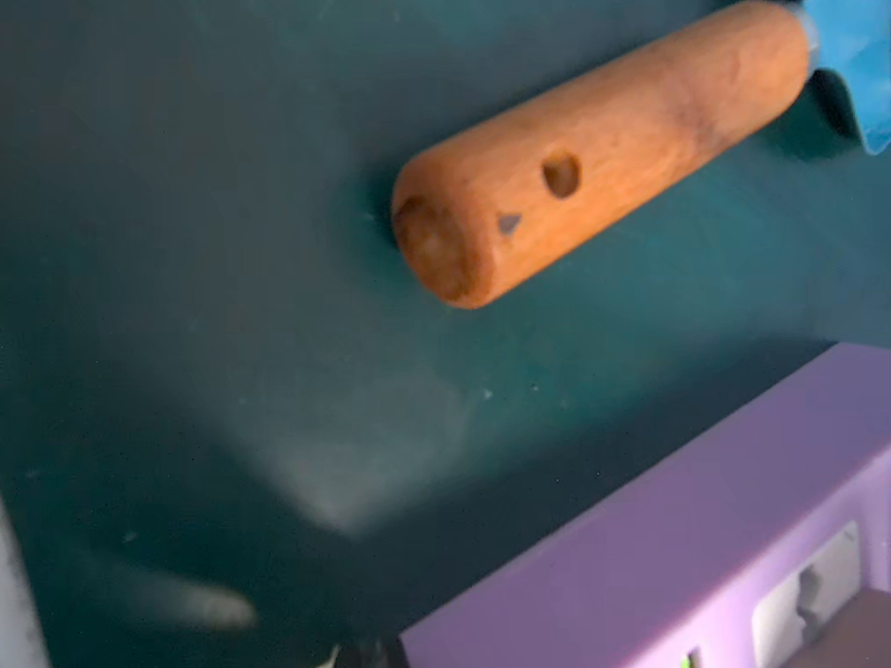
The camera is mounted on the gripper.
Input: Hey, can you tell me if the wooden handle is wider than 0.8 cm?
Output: yep
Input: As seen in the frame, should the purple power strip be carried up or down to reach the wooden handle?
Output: up
